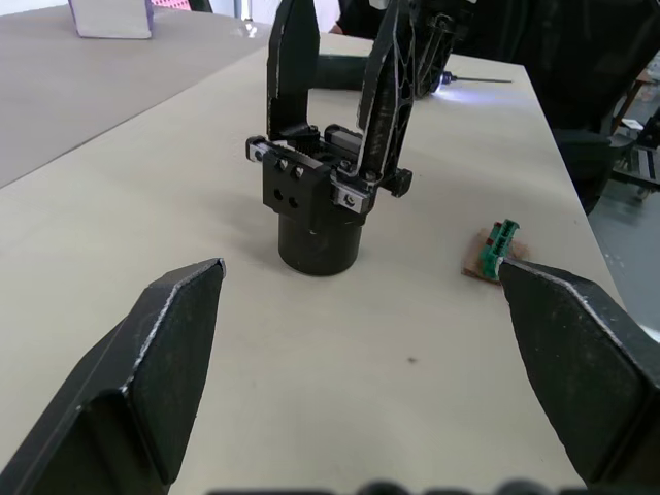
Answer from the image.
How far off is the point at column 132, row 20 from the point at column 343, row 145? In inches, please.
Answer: About 19.0 inches, straight-line.
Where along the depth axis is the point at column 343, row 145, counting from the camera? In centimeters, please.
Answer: That's 20.5 centimeters.
